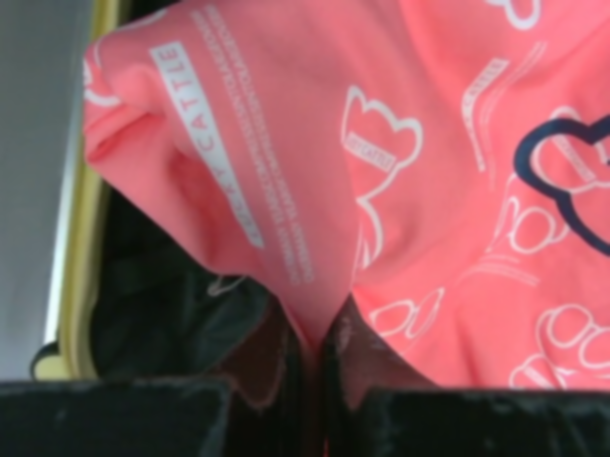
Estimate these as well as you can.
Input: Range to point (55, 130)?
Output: 33.5 cm
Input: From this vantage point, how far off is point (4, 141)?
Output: 29.1 cm
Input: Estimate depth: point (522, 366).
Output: 23.2 cm
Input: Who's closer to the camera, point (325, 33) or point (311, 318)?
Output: point (311, 318)
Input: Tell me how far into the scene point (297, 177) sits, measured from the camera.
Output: 11.8 cm
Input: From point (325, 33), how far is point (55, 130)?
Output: 27.3 cm
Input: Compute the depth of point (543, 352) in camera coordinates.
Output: 23.4 cm
